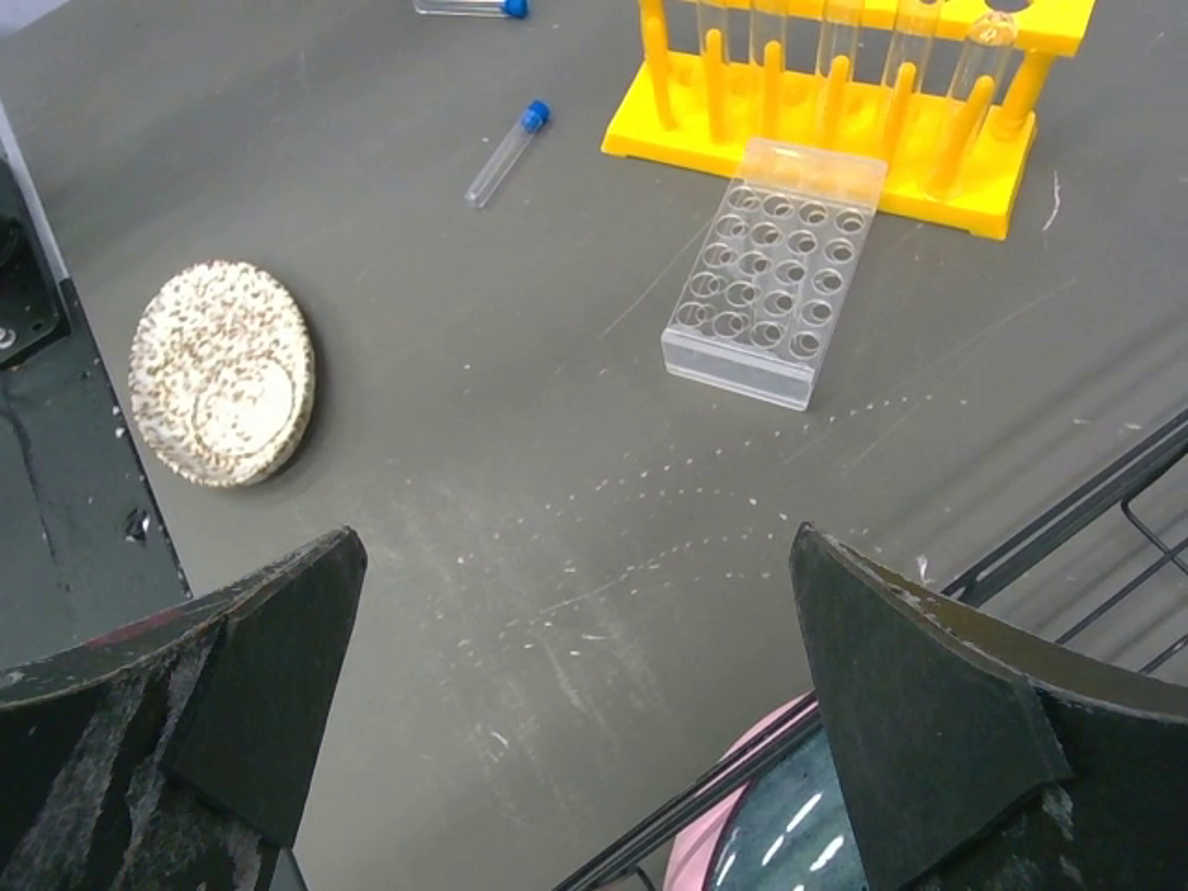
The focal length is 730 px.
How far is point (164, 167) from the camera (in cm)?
52.3
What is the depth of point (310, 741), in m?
0.12
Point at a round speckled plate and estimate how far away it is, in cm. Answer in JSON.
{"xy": [219, 375], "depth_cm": 43.5}
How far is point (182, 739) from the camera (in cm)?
8.5
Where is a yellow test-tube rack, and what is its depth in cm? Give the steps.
Pixel: (955, 149)
Opposite edges: (643, 31), (1034, 117)
Size in pixels = √((1034 − 643)² + (117 − 31)²) = 400 px
Real size ≈ 21.4 cm
Distance = focal length × real size / size in pixels = 730 × 21.4 / 400 = 39.1 cm
